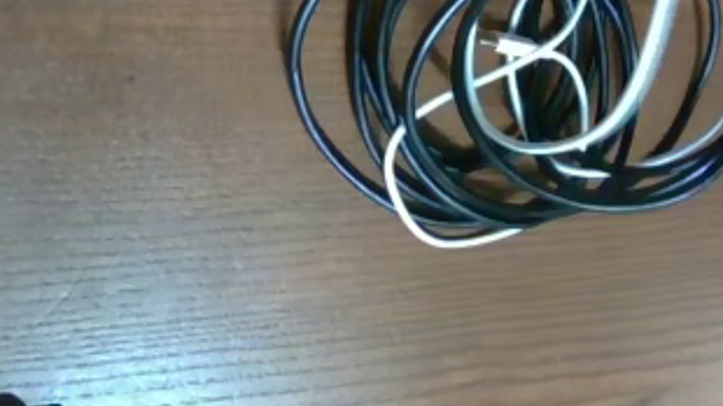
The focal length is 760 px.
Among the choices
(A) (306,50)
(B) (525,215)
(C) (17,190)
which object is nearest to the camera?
(C) (17,190)

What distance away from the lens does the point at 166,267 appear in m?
0.261

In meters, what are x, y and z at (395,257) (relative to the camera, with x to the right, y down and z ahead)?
(0.013, 0.021, 0.293)

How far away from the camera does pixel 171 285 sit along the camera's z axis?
0.863 feet

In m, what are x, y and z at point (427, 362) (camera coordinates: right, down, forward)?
(0.027, 0.064, 0.308)

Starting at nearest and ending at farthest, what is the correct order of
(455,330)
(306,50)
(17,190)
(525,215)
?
(17,190) → (306,50) → (525,215) → (455,330)

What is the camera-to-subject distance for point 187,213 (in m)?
0.260

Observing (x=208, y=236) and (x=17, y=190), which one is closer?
(x=17, y=190)

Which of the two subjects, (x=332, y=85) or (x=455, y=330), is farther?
(x=455, y=330)

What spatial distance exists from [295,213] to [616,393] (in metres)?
0.183

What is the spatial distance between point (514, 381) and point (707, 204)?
0.417ft

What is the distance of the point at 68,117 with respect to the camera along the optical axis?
0.789 ft

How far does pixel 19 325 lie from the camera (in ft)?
0.812

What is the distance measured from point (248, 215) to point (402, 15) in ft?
0.298

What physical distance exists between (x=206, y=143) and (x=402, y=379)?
0.122 metres

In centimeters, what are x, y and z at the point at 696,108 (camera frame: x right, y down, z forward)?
(15.4, -4.3, 33.7)

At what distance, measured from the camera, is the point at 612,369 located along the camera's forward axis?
346 millimetres

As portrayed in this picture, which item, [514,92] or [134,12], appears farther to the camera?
[514,92]

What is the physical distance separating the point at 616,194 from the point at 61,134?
19.3 centimetres

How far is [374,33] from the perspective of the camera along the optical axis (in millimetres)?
270

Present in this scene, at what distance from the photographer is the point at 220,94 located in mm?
256

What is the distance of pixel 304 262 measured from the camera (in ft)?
0.916
